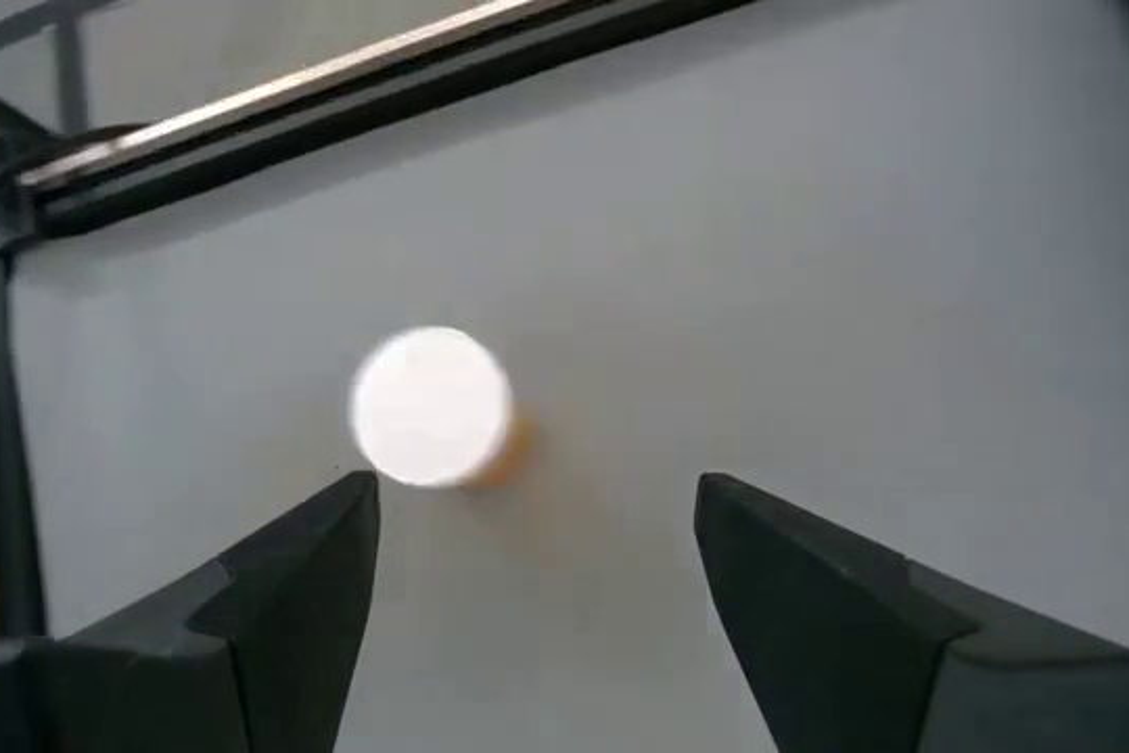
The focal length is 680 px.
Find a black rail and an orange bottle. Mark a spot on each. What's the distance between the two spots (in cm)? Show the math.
Black rail: pixel (350, 95), depth ≈ 27.3 cm
Orange bottle: pixel (433, 408), depth ≈ 18.8 cm
Difference across the image ≈ 13.0 cm
Depth difference = 27.3 − 18.8 = 8.5 cm
Distance = √(difference across the image² + depth difference²) = √(13.0² + 8.5²) = 15.5 cm
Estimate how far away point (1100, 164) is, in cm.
22.4
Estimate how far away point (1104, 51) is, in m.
0.23
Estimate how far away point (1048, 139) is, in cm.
22.8
